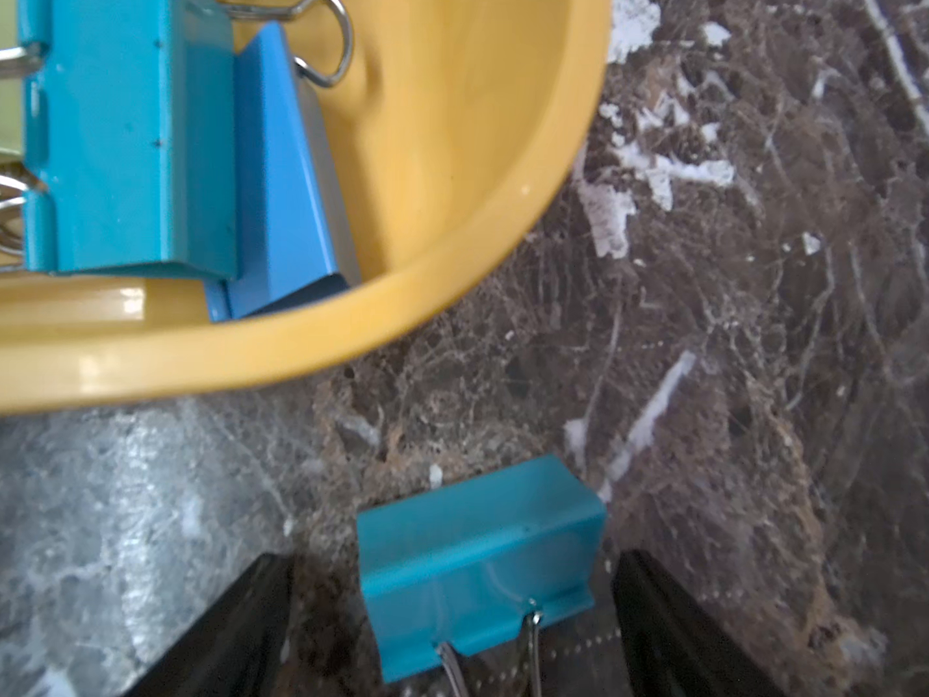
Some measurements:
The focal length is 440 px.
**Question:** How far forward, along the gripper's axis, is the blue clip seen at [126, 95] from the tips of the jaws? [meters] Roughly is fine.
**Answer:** 0.02 metres.

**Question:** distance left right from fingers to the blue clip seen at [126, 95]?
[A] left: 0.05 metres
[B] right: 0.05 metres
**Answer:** A

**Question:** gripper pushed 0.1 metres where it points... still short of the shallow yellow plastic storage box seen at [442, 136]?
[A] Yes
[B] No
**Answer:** B

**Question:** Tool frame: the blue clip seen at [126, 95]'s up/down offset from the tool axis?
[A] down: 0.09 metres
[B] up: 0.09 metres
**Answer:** B

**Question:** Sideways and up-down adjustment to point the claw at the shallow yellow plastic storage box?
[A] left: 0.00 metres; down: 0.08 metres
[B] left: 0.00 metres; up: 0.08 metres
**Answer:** B

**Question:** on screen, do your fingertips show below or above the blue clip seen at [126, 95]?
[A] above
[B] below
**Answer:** B

